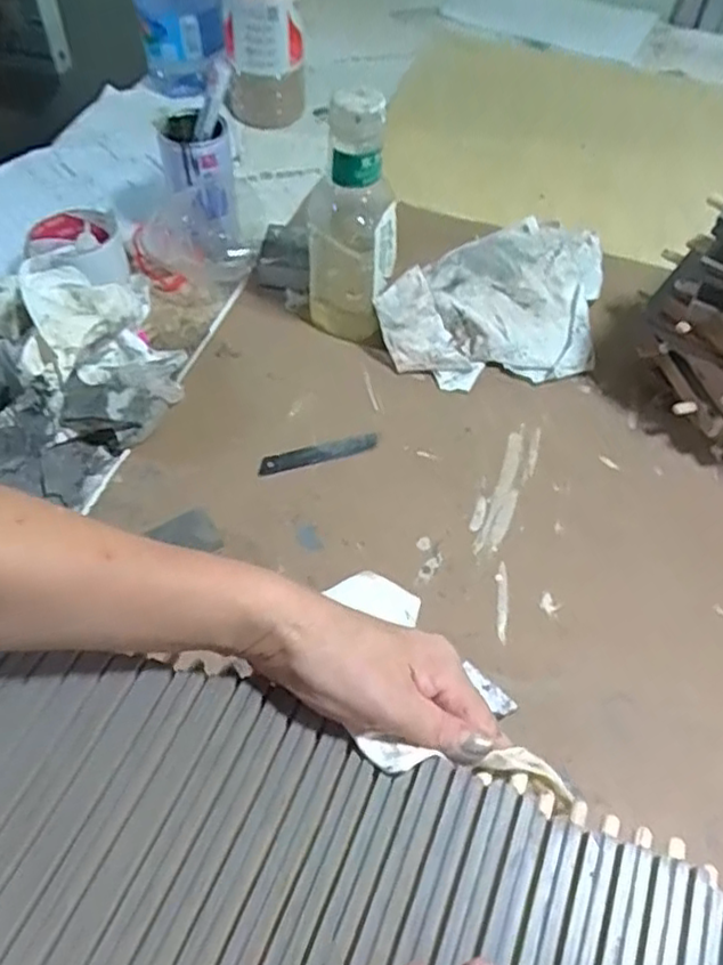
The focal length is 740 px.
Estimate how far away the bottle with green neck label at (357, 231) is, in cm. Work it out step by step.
Edges: (352, 89), (351, 342)
True span ~ 19.9 cm
Apparent span = sqrt((352 - 351)**2 + (342 - 89)**2) = 253 px
Depth = focal length * true span / apparent span = 740 * 19.9 / 253 = 58.2 cm
